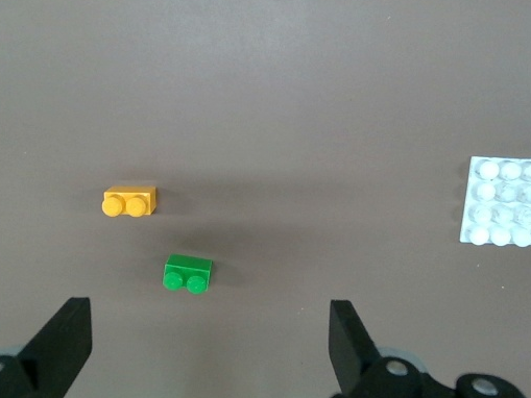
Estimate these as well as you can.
On which side of the gripper's jaws does the small green brick at (187, 271) appear in the photo, left or right? -> left
Right or left — which way should the gripper go to back away from the yellow block at (124, 200)? -> right
In the image, should the yellow block at (124, 200) move up or down to reach the small green brick at (187, 271)? -> down
